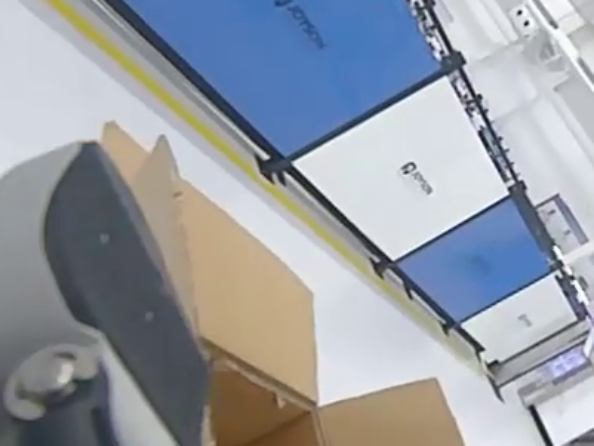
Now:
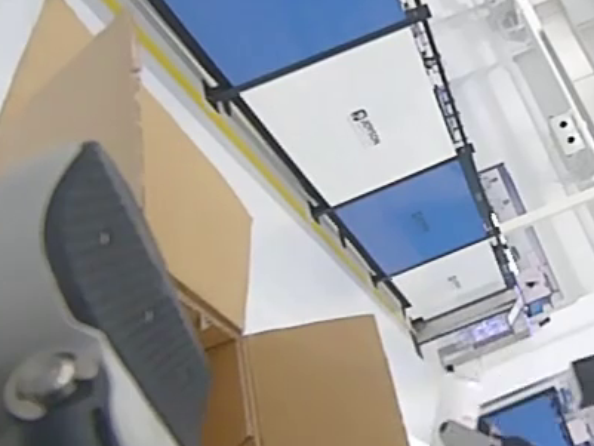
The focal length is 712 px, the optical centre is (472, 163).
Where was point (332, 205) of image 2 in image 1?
[394, 259]
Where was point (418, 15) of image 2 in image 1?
[453, 62]
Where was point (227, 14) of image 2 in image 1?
[271, 88]
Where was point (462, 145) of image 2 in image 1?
[514, 183]
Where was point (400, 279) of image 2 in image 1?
[470, 324]
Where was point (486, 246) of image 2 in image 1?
[552, 280]
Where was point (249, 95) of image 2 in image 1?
[301, 163]
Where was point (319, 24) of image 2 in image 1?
[359, 85]
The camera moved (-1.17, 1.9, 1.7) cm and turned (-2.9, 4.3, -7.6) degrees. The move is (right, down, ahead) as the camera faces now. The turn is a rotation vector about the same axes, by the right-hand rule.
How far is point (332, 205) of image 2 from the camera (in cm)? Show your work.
Same point in image 1: (394, 259)
Lens distortion: small
Corrected for the turn = (394, 259) rotated by (2.9, -4.3, 7.6) degrees = (330, 209)
Disparity in y = 209 - 205 = 4 px, too small to triangulate
Depth ≈ 469.5 cm
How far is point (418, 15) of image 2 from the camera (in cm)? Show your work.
Same point in image 1: (453, 62)
Lens distortion: small
Corrected for the turn = (453, 62) rotated by (2.9, -4.3, 7.6) degrees = (415, 19)
Disparity in y = 19 - 15 = 4 px, too small to triangulate
Depth ≈ 356.6 cm
